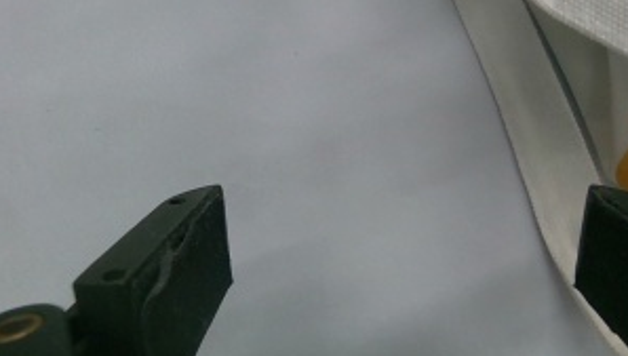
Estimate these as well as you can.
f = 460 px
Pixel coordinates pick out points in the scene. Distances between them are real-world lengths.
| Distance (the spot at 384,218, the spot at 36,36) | 134 mm |
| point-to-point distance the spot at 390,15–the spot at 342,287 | 104 mm |
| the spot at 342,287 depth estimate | 150 mm |
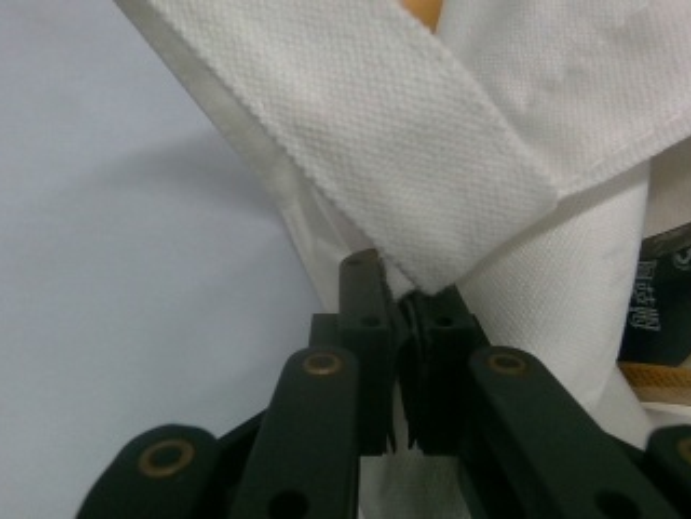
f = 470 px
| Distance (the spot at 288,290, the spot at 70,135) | 104 mm |
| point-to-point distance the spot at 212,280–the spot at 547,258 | 129 mm |
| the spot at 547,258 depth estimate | 91 mm |
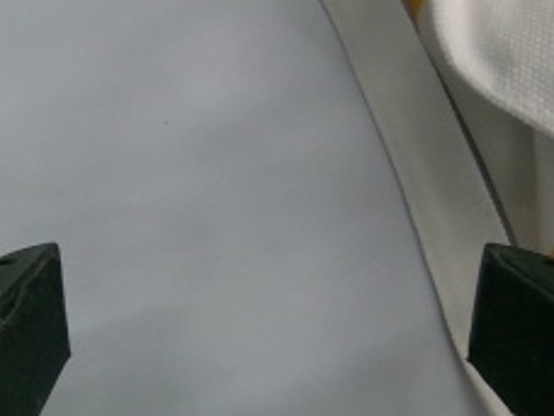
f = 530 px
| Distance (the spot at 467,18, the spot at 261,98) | 82 mm |
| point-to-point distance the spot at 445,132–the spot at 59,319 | 131 mm |
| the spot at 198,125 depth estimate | 165 mm |
